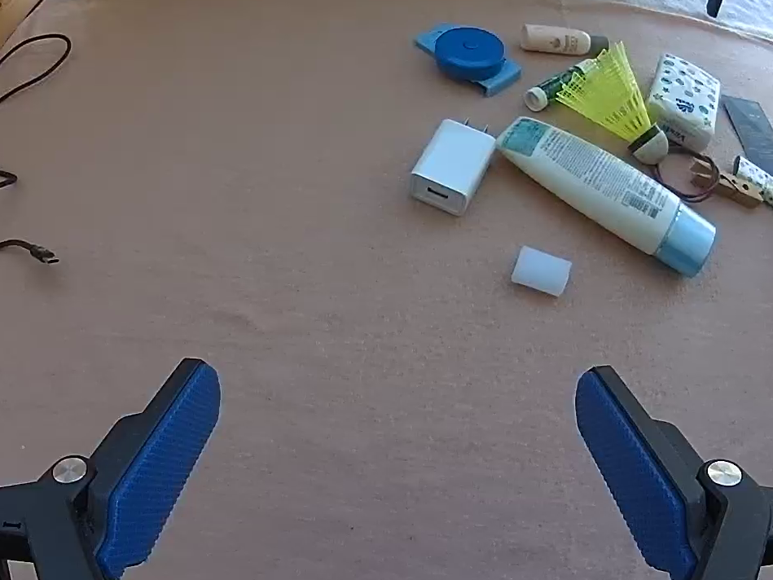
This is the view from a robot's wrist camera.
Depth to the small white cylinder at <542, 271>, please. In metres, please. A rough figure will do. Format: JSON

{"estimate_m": 0.25}

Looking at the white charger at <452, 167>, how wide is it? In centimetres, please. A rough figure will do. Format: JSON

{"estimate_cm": 4}

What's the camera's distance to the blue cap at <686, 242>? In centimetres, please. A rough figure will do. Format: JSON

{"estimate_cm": 25}

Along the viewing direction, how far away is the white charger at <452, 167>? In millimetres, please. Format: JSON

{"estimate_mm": 273}

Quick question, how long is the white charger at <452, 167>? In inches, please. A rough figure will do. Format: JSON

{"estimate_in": 2}

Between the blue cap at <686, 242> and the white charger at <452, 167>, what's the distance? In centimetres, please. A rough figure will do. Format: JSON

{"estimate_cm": 14}

